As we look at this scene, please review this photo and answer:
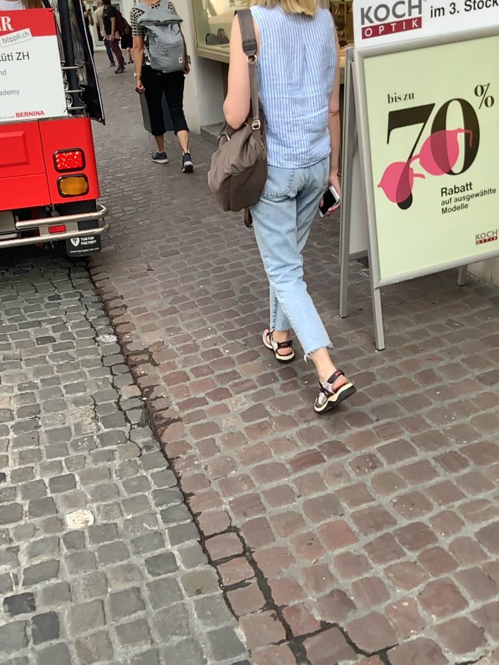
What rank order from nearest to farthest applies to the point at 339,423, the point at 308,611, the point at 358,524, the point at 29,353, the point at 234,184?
the point at 308,611 → the point at 358,524 → the point at 234,184 → the point at 339,423 → the point at 29,353

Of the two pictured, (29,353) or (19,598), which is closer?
(19,598)

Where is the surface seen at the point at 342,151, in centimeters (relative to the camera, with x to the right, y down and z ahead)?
(37, -73, 290)

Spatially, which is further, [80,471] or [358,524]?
[80,471]

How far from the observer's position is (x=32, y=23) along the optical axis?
3.43 metres

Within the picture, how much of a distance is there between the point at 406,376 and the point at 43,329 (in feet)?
5.74

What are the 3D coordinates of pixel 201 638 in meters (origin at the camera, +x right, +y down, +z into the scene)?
(-0.12, 0.76, 1.77)

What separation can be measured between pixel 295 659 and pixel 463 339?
5.31 ft

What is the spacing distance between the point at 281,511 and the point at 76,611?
0.67 meters

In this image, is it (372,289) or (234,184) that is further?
(372,289)

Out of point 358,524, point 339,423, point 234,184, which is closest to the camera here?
point 358,524

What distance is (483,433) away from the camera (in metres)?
2.36

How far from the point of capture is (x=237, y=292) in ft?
11.9

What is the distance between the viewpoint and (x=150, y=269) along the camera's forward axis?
158 inches

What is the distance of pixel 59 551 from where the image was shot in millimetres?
2059

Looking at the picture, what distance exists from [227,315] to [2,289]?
1.38 meters

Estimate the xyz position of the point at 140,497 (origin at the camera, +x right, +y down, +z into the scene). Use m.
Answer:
(-0.35, 0.53, 2.28)

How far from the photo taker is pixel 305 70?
229 centimetres

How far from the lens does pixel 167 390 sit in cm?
286

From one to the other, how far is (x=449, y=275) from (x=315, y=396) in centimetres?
121

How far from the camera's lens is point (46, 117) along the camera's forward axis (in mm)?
3597

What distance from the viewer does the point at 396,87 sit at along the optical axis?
8.96 ft

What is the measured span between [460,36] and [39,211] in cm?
222
